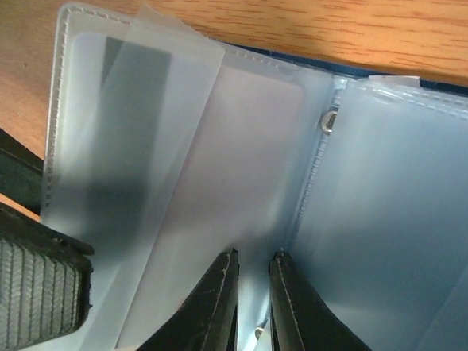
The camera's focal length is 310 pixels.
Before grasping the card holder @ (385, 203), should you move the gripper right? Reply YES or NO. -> YES
